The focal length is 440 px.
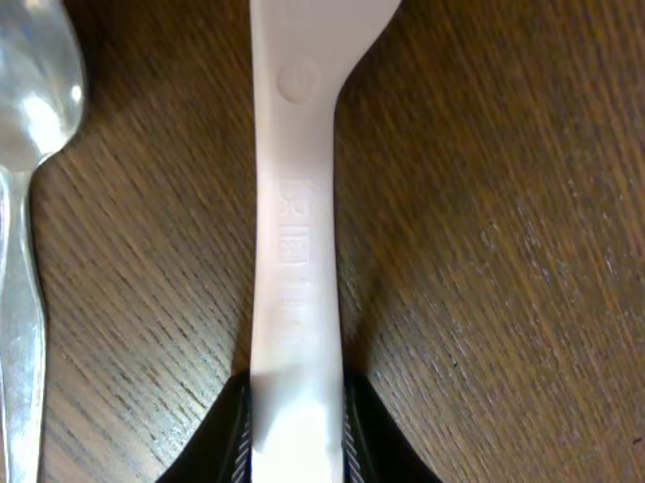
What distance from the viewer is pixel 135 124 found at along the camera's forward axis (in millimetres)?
70

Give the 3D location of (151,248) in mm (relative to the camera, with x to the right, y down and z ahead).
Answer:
(-32, 1, 79)

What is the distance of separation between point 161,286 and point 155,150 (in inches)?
1.04

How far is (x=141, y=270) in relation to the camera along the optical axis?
0.08 metres

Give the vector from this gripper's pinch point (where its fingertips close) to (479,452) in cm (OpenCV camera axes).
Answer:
(4.4, 1.9, 1.5)

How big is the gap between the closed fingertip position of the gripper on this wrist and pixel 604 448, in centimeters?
8.1

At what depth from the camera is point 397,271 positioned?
0.280 feet

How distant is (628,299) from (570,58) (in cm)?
5.3

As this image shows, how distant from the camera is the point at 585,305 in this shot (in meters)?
0.09

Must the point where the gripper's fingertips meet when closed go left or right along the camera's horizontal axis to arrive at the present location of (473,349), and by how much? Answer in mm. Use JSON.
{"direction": "right", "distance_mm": 38}

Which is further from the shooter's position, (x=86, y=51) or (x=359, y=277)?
(x=359, y=277)

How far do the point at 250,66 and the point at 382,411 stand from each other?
0.06 m

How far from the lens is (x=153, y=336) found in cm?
8.8

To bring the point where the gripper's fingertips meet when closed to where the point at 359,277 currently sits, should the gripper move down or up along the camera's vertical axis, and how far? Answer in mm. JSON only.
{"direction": "up", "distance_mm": 27}

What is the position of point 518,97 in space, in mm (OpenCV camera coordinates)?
(32, -24, 73)

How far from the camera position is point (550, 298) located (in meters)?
0.09

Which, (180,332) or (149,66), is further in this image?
(180,332)

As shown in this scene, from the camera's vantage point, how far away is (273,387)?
0.09 m

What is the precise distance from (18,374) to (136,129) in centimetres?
6.1

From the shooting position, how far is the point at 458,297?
89mm

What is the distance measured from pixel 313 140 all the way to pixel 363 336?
4.3 centimetres

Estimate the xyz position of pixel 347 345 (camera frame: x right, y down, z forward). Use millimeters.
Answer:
(5, 22, 92)

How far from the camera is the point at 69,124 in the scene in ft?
0.22

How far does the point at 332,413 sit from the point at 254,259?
37 mm
